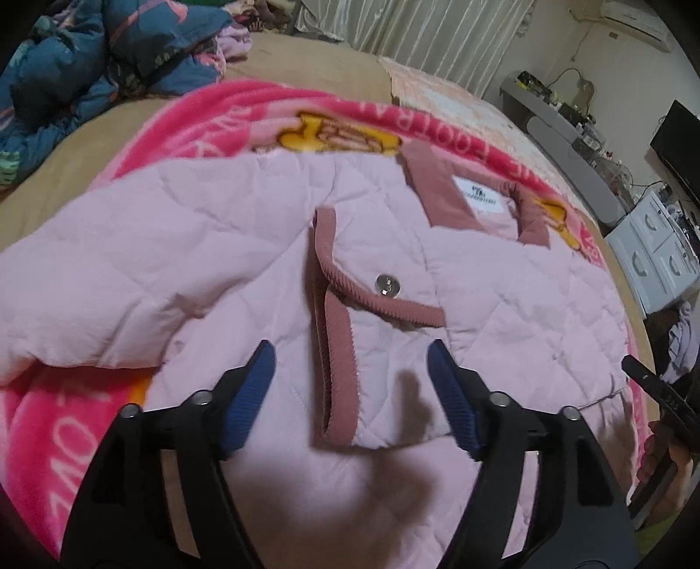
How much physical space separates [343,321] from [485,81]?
9.321 feet

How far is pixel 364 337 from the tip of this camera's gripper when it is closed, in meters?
0.01

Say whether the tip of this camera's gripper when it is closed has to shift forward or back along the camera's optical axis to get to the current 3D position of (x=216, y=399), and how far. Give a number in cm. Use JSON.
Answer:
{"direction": "back", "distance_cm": 5.9}

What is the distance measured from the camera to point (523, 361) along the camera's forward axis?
0.483 ft

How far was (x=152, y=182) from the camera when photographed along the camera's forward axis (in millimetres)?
160

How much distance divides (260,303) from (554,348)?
0.721 feet

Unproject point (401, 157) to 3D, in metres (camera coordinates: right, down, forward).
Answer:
(0.060, -0.140, 0.285)

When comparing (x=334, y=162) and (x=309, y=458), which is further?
(x=334, y=162)

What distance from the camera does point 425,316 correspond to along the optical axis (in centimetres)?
14.9

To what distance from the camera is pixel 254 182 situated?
197 millimetres

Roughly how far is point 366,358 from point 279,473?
74 mm

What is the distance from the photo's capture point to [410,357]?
0.14m

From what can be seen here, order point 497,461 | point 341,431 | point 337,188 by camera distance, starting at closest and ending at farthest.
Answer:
1. point 497,461
2. point 341,431
3. point 337,188

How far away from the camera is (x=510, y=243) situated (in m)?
0.22

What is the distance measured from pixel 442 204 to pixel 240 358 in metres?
0.23

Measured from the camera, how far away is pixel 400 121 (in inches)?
15.31

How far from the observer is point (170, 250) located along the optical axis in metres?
0.13

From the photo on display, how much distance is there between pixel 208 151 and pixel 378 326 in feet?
0.86

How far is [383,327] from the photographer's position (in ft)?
0.45

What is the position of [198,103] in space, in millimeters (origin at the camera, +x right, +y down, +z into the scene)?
(-217, -251, 280)

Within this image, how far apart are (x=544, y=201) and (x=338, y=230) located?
0.52m

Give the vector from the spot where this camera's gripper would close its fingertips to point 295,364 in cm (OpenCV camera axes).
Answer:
(-2.9, 1.1, 0.8)

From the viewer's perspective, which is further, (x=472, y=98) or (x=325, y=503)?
(x=472, y=98)

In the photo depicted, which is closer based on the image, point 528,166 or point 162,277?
point 162,277

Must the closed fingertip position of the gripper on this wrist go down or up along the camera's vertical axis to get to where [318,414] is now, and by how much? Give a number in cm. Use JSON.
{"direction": "down", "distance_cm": 3.6}

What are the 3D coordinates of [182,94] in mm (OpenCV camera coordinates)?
(-312, -345, 342)

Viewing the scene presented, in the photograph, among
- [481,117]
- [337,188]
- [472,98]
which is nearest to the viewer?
[337,188]
